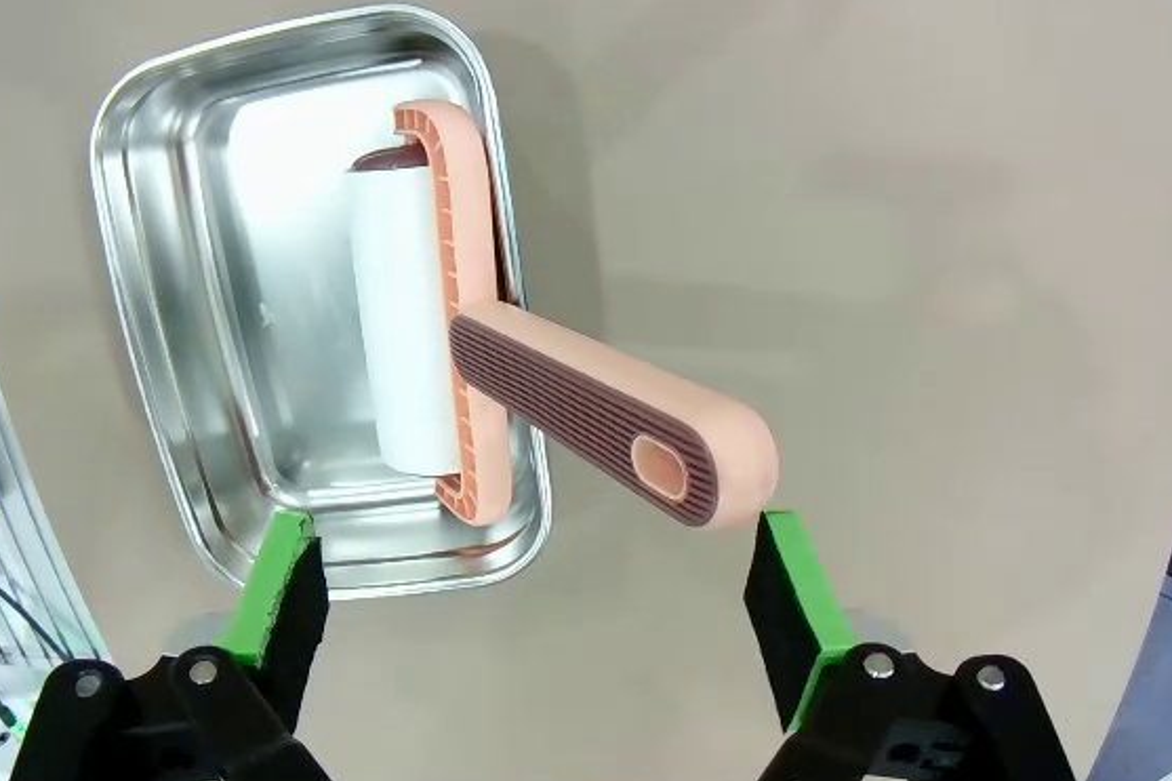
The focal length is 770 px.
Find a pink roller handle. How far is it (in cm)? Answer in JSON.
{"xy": [697, 453], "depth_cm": 13.5}
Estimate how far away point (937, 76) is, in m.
0.255
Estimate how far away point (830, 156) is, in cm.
26.5
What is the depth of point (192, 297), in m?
0.257
